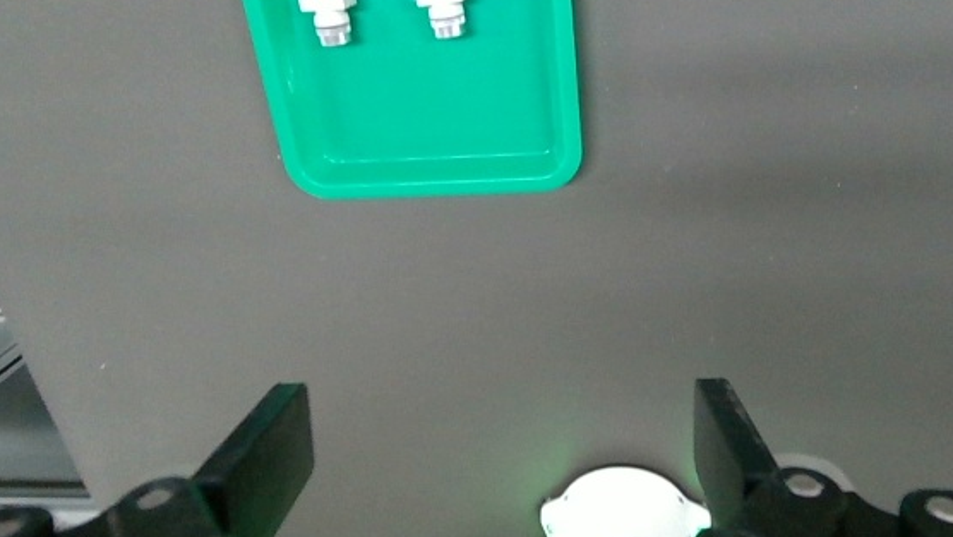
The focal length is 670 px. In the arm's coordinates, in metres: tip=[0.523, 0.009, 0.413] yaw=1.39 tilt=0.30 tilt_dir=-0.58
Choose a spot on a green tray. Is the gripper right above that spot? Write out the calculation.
Green tray: at (549, 14)
Where the gripper would land: (593, 69)
Gap right in the image: about -0.036 m
Gap up in the image: about 0.045 m
Image right, in the arm's axes = (cos(yaw), sin(yaw)) = (cos(1.39), sin(1.39)) = (0.180, 0.984)
Image up, in the arm's axes = (-sin(yaw), cos(yaw)) = (-0.984, 0.180)
Move = gap right * image right + gap up * image up = -0.036 * (0.180, 0.984) + 0.045 * (-0.984, 0.180) = (-0.051, -0.027) m
New position = tip + move = (0.523, 0.009) + (-0.051, -0.027) = (0.472, -0.018) m
Length of the move = sqrt((-0.051)^2 + (-0.027)^2) = 0.058 m
Lined up (within 0.02 m)? 0.058 >= 0.02, so no
